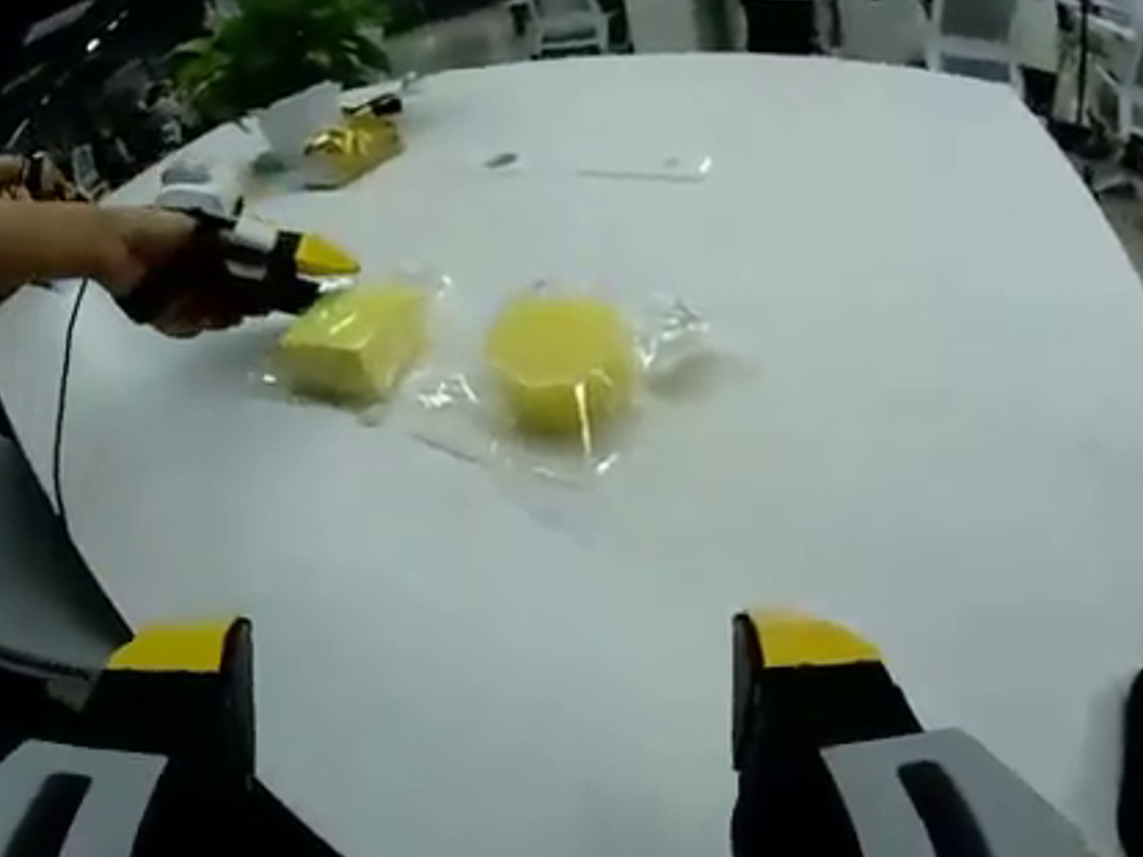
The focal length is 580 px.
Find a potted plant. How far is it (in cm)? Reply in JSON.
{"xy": [276, 31], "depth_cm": 76.1}
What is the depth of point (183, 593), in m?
0.285
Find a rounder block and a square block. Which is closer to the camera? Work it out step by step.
Rounder block: pixel (563, 365), depth ≈ 29.8 cm
Square block: pixel (356, 337), depth ≈ 36.7 cm
Depths: 29.8 < 36.7
Answer: rounder block
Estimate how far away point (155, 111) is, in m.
4.249
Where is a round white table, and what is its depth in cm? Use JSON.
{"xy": [929, 351], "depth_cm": 27.4}
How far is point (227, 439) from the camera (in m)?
0.388
